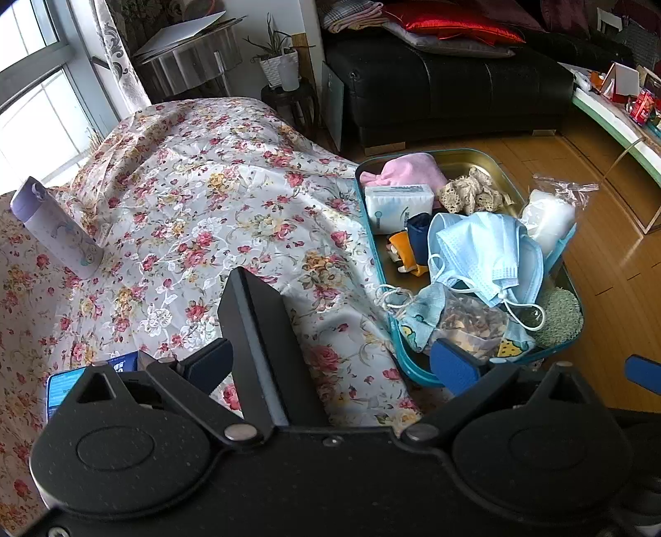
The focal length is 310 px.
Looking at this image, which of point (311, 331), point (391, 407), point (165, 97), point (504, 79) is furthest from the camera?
point (504, 79)

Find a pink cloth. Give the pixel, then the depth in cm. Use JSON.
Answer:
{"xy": [407, 169], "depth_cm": 33.3}

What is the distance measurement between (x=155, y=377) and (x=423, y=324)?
7.20 inches

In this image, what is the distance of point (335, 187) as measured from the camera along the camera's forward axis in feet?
1.277

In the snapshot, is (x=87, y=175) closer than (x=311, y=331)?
No

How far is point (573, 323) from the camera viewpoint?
20.8 centimetres

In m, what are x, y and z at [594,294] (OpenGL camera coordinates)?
(0.713, -0.069, -0.604)

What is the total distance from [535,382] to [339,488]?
0.226ft

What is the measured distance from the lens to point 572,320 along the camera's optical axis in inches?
8.21

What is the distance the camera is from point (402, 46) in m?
0.803

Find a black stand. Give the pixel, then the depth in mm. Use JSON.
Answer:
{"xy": [256, 343], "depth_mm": 204}

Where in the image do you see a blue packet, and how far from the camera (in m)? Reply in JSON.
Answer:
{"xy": [125, 363], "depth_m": 0.208}

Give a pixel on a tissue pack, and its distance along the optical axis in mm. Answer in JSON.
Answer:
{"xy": [398, 204], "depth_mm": 311}

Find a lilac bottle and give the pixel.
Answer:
(53,227)

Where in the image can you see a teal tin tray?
(425,374)

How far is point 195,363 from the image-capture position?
99 mm

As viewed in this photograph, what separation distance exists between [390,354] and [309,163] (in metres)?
0.300

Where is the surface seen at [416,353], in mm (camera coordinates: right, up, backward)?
(66, -66, -227)

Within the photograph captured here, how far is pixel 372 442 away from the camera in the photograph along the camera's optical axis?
56 mm

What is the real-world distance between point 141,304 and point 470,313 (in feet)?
1.129

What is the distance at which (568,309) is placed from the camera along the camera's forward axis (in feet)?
0.698

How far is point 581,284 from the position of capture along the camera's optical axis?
2.065 feet

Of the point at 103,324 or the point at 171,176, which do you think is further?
the point at 171,176
